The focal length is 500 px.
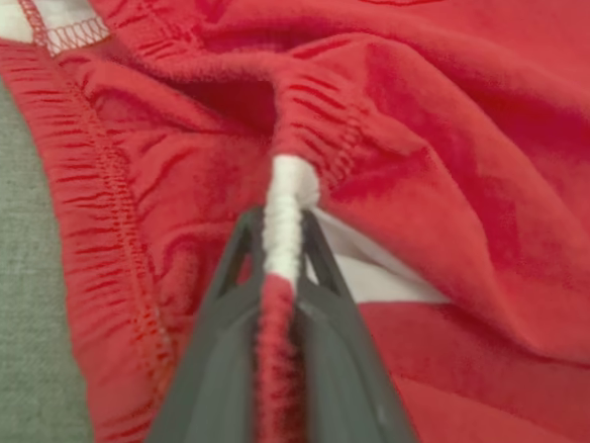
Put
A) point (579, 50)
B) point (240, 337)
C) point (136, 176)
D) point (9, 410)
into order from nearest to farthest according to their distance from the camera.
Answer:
point (240, 337) → point (9, 410) → point (136, 176) → point (579, 50)

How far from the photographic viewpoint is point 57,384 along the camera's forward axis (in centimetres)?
9.6

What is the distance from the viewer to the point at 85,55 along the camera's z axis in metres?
0.12

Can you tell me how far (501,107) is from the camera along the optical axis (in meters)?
0.14

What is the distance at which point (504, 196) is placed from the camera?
0.12 m

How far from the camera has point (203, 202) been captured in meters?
0.11

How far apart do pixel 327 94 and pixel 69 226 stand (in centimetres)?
6.4

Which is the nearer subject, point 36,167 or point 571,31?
point 36,167

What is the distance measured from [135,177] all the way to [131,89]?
0.077ft

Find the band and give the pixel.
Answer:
(287, 227)

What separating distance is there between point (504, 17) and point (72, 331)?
0.494 feet

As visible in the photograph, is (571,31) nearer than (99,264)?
No

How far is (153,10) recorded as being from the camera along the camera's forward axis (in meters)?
0.13

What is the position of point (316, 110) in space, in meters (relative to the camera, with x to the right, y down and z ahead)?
(0.005, -0.024, 0.106)

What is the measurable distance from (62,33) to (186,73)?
0.127 feet

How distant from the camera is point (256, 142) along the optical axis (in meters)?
0.12

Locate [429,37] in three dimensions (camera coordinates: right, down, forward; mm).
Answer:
(36, -49, 131)

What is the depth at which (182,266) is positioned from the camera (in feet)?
0.35
